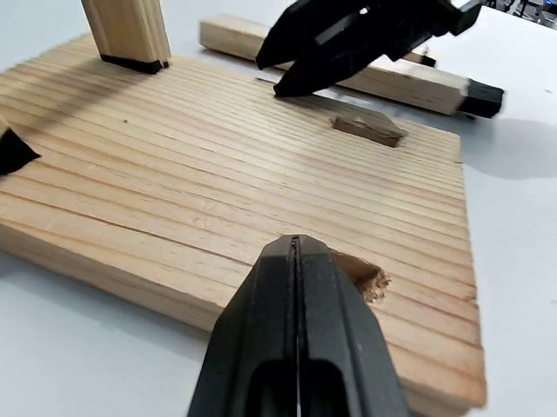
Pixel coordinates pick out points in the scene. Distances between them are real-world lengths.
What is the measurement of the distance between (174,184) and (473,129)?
23.5 cm

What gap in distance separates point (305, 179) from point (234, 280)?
6.6 centimetres

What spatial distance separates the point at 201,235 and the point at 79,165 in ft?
0.219

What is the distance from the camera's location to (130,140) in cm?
13.1

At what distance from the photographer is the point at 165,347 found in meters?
0.097

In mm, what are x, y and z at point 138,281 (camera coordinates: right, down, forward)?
(-51, 19, 90)

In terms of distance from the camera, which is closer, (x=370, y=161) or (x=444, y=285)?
(x=444, y=285)

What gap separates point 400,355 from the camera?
0.265ft

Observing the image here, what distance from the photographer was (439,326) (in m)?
0.090

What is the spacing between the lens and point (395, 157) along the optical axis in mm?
163

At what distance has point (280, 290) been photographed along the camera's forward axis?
65 mm

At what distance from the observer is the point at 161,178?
0.117 m

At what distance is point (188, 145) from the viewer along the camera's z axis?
135 mm

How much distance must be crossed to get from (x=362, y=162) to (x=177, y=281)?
0.113 m

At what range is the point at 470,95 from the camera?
0.216m

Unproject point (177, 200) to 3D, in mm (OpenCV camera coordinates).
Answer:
(-46, -11, 111)

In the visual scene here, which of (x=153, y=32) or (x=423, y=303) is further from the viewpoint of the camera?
(x=153, y=32)

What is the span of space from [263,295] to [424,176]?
0.124 meters

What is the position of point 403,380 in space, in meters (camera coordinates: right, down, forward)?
(0.033, 0.045, 0.077)

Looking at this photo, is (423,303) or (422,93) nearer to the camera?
(423,303)

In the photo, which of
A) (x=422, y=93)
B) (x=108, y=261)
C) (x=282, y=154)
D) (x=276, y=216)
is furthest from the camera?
(x=422, y=93)

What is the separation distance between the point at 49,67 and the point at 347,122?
0.615 feet

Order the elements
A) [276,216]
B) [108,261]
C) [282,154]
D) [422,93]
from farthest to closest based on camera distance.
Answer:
1. [422,93]
2. [282,154]
3. [276,216]
4. [108,261]
